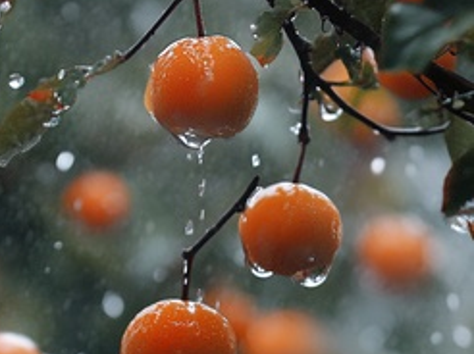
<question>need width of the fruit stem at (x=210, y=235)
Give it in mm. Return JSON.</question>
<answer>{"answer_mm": 5}</answer>
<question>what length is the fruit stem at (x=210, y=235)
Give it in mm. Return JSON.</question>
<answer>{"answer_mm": 73}</answer>
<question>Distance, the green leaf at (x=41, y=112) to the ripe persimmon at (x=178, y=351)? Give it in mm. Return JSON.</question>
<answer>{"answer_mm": 141}</answer>
